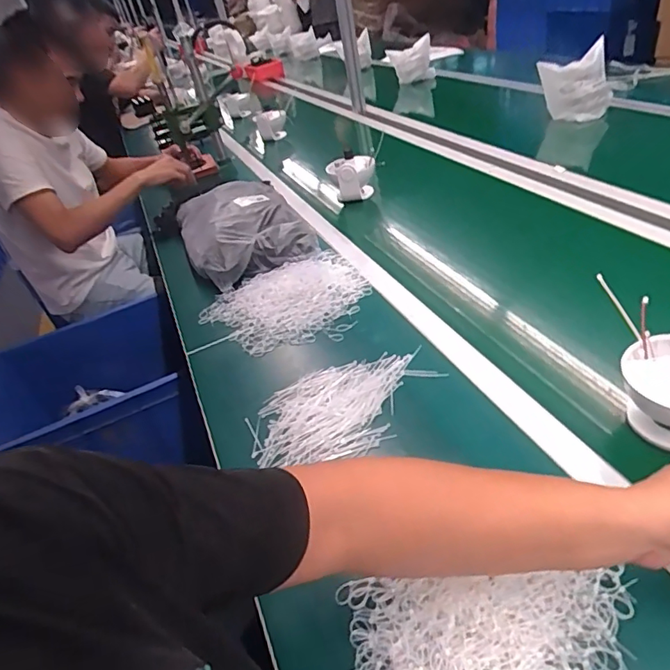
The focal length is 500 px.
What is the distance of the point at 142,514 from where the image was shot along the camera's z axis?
0.279 metres

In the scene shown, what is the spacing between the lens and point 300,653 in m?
0.449

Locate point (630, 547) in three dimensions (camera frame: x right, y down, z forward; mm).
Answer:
(221, 159, 376)

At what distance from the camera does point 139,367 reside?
1416mm

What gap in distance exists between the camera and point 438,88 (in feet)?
6.896

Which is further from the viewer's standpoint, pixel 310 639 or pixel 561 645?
pixel 310 639

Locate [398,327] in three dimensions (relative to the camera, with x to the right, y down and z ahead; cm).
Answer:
(9.9, -1.2, 79.1)

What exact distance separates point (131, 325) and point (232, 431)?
789mm

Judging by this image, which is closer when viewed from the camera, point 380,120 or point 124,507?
point 124,507

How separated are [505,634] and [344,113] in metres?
1.865

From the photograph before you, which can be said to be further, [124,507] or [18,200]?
[18,200]

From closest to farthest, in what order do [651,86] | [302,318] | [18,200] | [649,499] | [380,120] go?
[649,499] < [302,318] < [18,200] < [651,86] < [380,120]

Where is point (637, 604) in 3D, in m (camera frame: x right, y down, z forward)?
(0.256, 0.228, 0.425)

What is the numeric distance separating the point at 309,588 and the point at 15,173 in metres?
1.214

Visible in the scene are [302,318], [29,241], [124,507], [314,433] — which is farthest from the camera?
[29,241]

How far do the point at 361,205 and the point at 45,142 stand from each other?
80.1 cm

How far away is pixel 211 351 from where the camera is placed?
84.4cm

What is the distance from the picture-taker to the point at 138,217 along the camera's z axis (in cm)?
185.0

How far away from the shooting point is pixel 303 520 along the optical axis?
13.99 inches

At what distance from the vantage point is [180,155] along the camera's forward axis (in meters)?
1.444

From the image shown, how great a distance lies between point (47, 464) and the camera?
0.266 metres

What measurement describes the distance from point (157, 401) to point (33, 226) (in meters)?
0.586

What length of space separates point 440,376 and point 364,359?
0.114 metres
